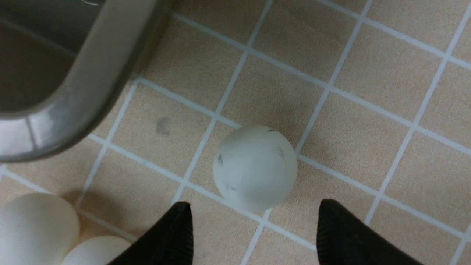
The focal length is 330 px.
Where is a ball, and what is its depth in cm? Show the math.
Location: (255, 162)
Opposite edges: (255, 125), (255, 211)
Size in pixels = 211 - 125 = 86 px
Real size ~ 3.9 cm
Depth = focal length * real size / size in pixels = 330 * 3.9 / 86 = 15.0 cm
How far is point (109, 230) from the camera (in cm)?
18.4
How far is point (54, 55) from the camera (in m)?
0.181
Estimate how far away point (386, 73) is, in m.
0.177
